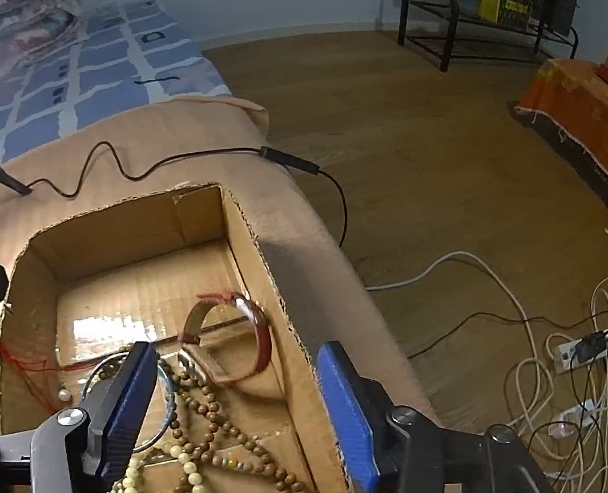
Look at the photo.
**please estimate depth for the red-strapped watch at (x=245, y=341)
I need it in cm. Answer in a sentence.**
That's 23 cm.

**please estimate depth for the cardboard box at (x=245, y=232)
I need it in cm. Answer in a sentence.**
That's 22 cm.

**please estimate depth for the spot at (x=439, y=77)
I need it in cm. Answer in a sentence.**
That's 129 cm.

